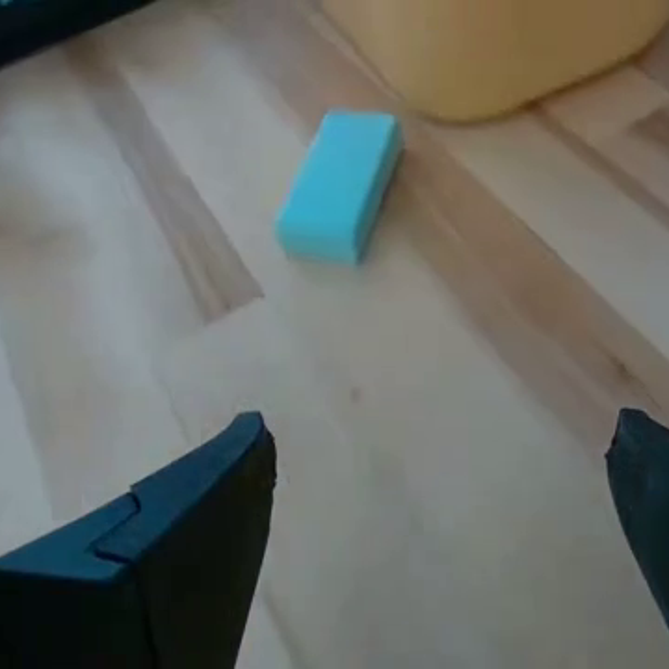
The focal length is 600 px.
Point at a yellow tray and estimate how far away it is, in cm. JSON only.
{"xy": [500, 45], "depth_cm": 20.8}
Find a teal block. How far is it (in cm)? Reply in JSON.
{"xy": [341, 158], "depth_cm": 21.7}
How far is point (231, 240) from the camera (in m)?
0.23
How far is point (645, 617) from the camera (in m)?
0.14
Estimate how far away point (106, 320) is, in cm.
21.2
